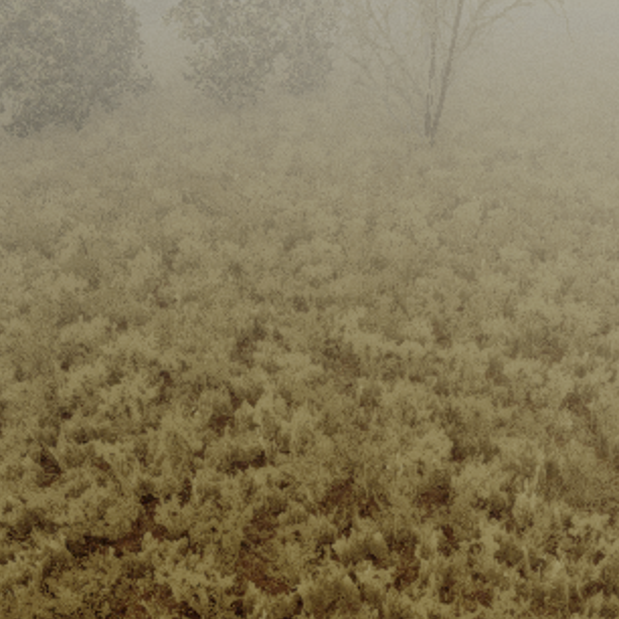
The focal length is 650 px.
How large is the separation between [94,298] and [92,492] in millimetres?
5032

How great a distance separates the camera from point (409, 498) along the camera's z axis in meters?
6.23

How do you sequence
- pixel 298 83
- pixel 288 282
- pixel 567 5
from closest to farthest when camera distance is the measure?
1. pixel 288 282
2. pixel 298 83
3. pixel 567 5

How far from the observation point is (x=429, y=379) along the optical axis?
25.7ft

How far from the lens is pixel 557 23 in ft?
106

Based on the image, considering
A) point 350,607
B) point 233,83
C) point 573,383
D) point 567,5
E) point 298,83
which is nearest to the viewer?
point 350,607

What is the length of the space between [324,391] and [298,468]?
3.58 feet

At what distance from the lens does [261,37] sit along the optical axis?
1900 cm

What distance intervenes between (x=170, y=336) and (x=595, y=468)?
5704mm

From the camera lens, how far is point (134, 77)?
20392 millimetres

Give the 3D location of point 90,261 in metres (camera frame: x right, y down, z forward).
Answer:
(-3.49, -0.70, 10.74)

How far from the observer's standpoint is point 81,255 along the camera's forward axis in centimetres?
1076

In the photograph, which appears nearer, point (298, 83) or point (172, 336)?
point (172, 336)

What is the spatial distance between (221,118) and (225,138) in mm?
2213

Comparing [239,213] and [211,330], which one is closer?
[211,330]

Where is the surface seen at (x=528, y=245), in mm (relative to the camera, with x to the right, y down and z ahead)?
(3727, -1030, 10953)

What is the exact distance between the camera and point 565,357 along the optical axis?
7.82 m

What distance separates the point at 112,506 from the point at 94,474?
71 centimetres

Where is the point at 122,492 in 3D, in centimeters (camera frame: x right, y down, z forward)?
(-185, 184, 636)

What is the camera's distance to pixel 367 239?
10.9 meters

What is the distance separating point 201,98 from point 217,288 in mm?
13056

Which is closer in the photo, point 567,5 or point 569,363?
point 569,363

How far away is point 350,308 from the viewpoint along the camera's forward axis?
8.52 m
